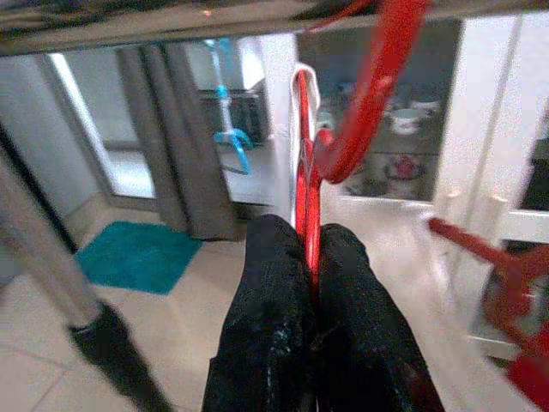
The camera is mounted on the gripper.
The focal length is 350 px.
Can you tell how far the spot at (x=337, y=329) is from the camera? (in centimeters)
6.3cm.

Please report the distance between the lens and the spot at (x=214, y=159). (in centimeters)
103.8cm.

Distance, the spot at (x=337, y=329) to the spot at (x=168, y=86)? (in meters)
0.967m.

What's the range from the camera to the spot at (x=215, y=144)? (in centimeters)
103.3cm.

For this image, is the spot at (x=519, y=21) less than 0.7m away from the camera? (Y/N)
Y.

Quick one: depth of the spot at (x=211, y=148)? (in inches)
40.2in.

